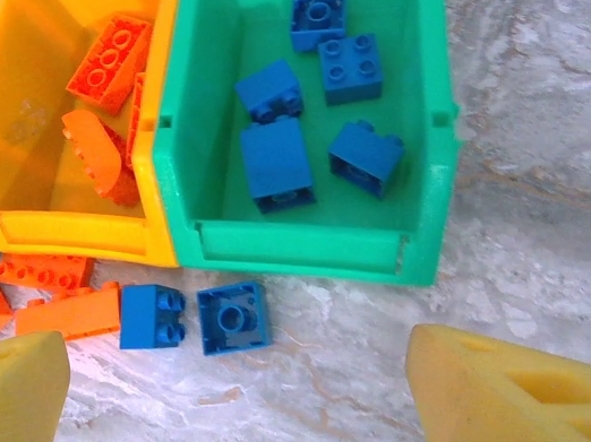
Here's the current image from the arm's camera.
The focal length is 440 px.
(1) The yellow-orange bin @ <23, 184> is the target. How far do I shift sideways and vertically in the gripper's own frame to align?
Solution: Left by 0.129m / down by 0.044m.
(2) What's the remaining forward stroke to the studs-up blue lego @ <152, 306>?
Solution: ~0.105m.
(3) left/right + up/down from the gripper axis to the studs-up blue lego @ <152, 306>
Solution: Left by 0.041m / down by 0.079m.
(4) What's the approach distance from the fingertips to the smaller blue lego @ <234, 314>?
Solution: ~0.106m.
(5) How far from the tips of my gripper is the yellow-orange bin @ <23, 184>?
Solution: ~0.221m.
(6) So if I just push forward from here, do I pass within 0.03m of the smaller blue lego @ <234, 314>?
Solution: No.
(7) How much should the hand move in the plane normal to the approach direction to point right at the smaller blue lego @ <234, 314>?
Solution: Right by 0.001m / down by 0.086m.
